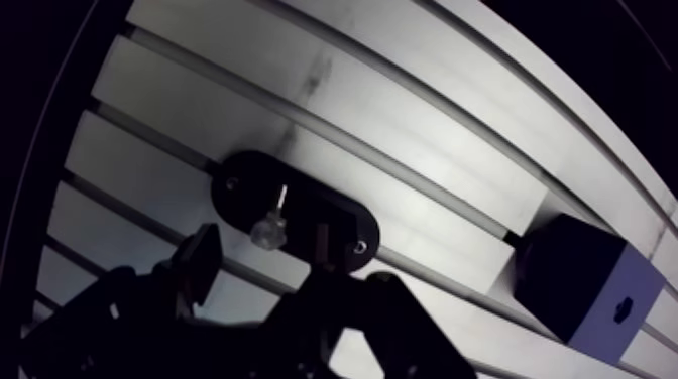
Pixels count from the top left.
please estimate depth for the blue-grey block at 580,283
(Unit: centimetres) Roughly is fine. 21 cm
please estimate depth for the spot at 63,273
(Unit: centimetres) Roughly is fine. 22 cm
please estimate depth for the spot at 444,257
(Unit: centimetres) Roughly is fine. 25 cm
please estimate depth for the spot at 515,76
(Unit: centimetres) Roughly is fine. 22 cm
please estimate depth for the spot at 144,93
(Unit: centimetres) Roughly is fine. 20 cm
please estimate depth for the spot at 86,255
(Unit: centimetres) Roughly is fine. 22 cm
